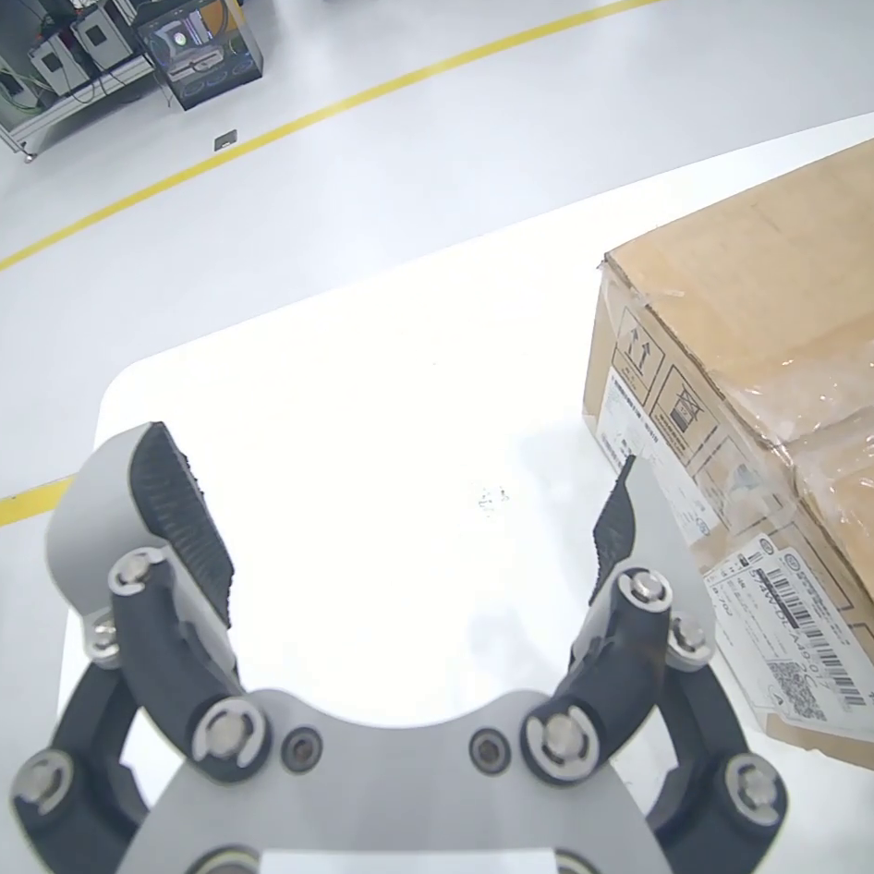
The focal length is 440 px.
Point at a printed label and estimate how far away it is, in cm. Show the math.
Pixel: (787, 643)
Opposite edges: (730, 557), (847, 736)
Size in the image = √((847 − 730)² + (736 − 557)²) = 214 px
Physical size ≈ 8.6 cm
Distance = focal length × physical size ÷ size in the image = 440 × 8.6 ÷ 214 = 17.7 cm
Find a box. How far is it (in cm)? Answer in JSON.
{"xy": [799, 348], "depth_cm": 17.0}
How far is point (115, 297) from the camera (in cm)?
163.8
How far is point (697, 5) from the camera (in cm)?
157.8
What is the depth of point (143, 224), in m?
1.818
